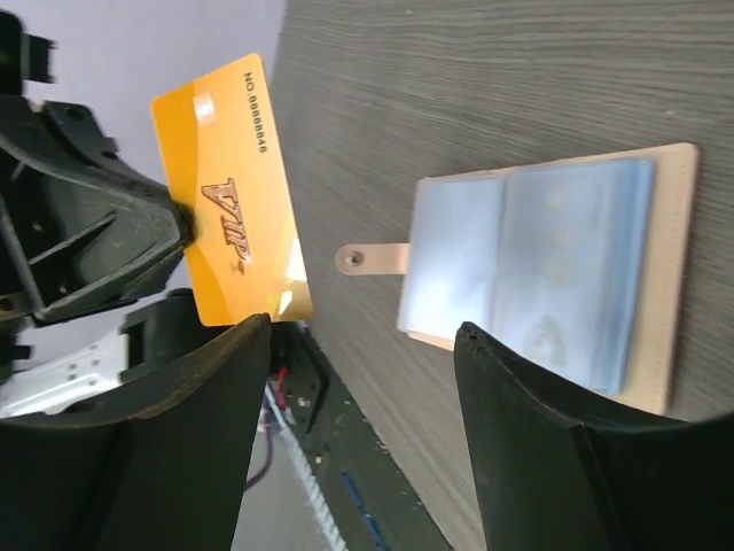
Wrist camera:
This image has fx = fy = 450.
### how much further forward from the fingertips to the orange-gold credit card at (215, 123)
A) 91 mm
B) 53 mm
B)

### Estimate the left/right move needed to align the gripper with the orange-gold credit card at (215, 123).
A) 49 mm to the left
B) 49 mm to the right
A)

